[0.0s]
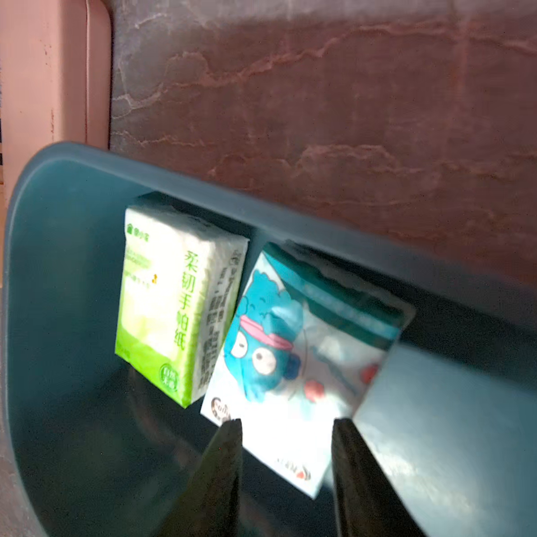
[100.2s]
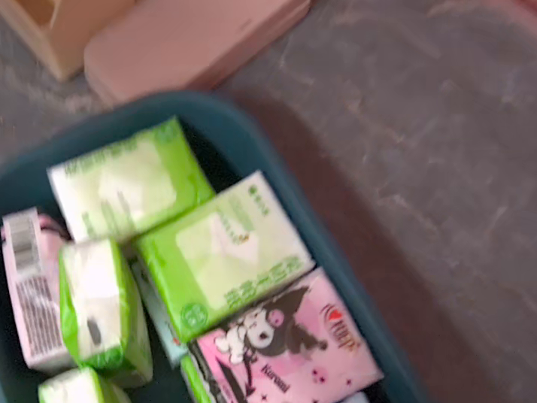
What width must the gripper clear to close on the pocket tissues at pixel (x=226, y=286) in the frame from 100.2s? About 5.2 cm.
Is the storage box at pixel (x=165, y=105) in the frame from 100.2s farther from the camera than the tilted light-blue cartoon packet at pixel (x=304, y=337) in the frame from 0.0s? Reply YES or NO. YES.
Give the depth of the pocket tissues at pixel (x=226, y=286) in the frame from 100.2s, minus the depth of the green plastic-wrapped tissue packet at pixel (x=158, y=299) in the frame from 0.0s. 10.6 cm.
